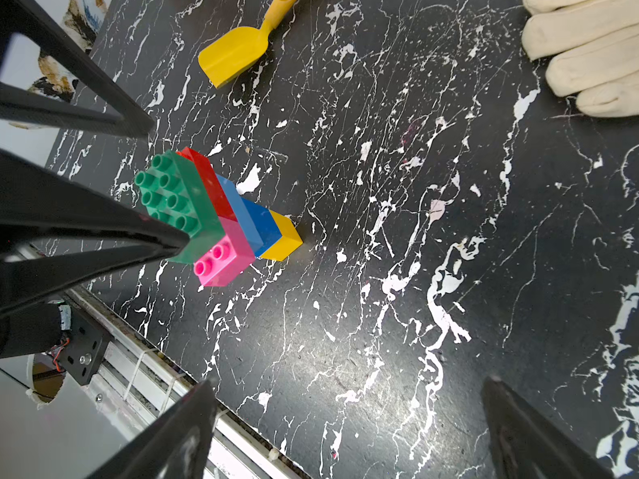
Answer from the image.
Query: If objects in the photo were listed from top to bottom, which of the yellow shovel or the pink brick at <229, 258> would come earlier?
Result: The yellow shovel
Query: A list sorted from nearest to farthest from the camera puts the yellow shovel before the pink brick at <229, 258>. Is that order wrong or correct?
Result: Wrong
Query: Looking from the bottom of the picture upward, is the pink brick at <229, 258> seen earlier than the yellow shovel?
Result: Yes
